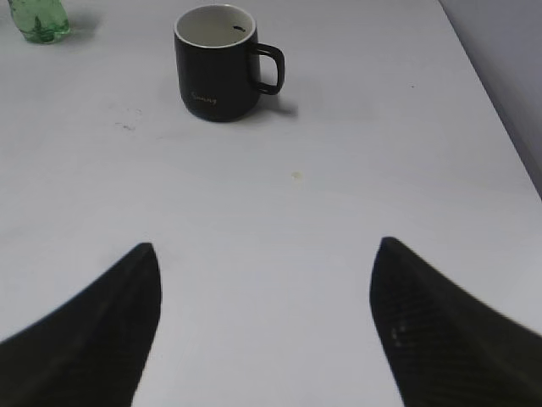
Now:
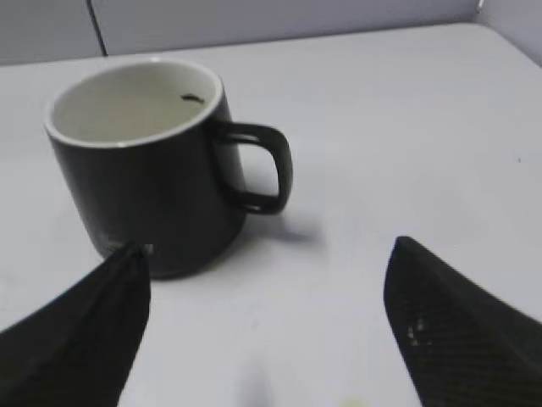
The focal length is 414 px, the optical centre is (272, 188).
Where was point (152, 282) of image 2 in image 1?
[209, 122]
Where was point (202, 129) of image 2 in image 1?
[245, 45]
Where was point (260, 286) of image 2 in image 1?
[263, 130]
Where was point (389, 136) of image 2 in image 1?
[349, 65]
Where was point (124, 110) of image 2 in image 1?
[202, 31]
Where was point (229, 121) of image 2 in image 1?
[257, 43]
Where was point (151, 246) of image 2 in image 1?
[215, 100]
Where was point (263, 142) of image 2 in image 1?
[272, 55]
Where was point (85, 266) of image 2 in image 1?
[176, 111]
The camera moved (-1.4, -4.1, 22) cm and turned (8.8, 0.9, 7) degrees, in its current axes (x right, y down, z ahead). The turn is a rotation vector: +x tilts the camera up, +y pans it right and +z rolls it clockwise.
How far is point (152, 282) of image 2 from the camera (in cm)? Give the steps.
Same point in image 1: (209, 122)
Lens distortion: small
With the camera's turn undone = (209, 122) rotated by (-8.8, -0.9, -7) degrees = (199, 194)
Parallax in y = 194 - 282 = -88 px
Pixels from centre = 194 - 188 = 6 px
Depth = (focal length * move down - pixels from centre * move ahead) / parallax = (414 * (-4.1) - 6 * 22) / (-88) = (-1697.4 - 132) / (-88) = -1829.4 / (-88) = 20.8 cm
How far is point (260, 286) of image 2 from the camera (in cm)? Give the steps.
Same point in image 1: (263, 130)
Lens distortion: small
With the camera's turn undone = (263, 130) rotated by (-8.8, -0.9, -7) degrees = (254, 196)
Parallax in y = 196 - 286 = -90 px
Pixels from centre = 196 - 188 = 8 px
Depth = (focal length * move down - pixels from centre * move ahead) / parallax = (414 * (-4.1) - 8 * 22) / (-90) = (-1697.4 - 176) / (-90) = -1873.4 / (-90) = 20.8 cm
